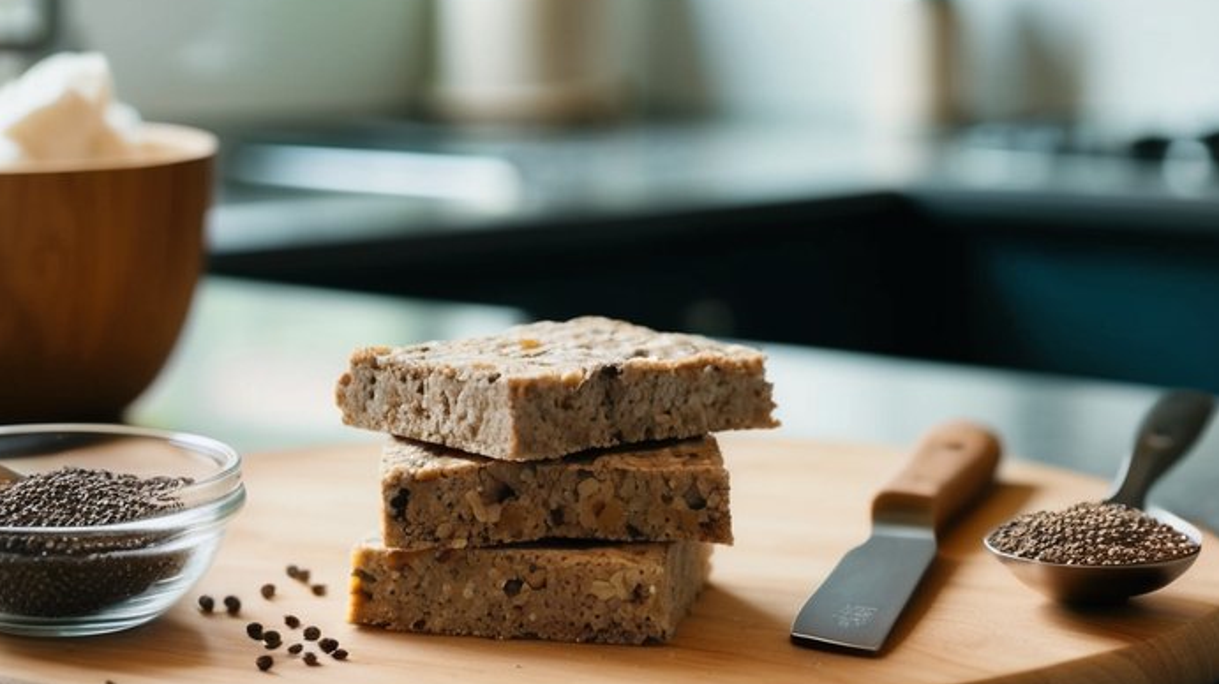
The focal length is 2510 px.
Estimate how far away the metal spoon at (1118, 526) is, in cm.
86.0
